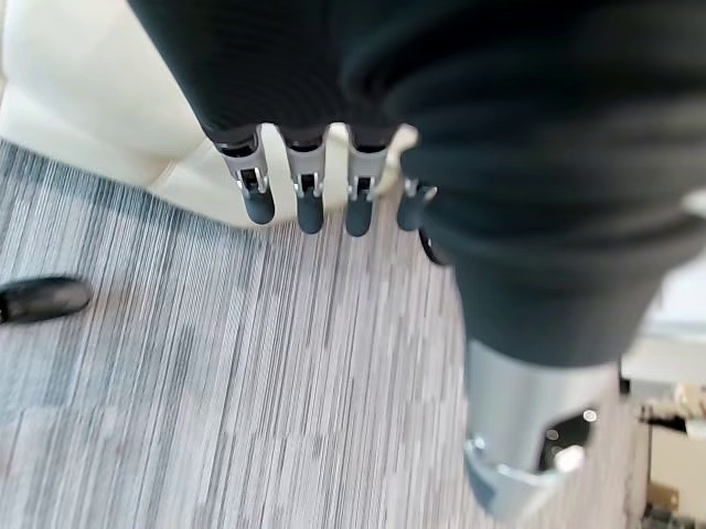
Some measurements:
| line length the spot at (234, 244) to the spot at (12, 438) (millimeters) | 453 |
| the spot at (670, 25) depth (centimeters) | 3.6 |
